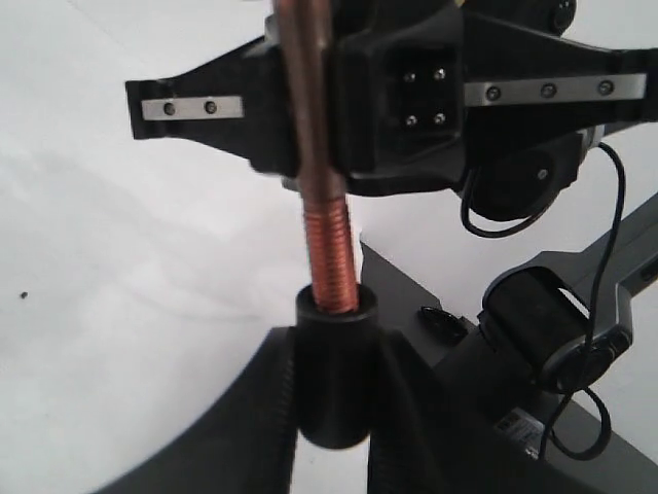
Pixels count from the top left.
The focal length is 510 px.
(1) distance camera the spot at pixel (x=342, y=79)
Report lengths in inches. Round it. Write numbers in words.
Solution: Four inches
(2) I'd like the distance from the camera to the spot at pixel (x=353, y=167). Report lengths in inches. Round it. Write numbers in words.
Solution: Four inches
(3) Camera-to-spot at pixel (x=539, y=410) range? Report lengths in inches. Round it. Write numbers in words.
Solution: Seventeen inches
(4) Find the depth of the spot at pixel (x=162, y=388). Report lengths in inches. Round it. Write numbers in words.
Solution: Eleven inches
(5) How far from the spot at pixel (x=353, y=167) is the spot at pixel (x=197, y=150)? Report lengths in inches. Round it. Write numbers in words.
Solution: Twenty-one inches
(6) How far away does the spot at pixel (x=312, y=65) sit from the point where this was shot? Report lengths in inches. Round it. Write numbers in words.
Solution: Three inches
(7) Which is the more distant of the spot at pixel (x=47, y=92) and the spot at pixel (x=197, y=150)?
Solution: The spot at pixel (x=197, y=150)
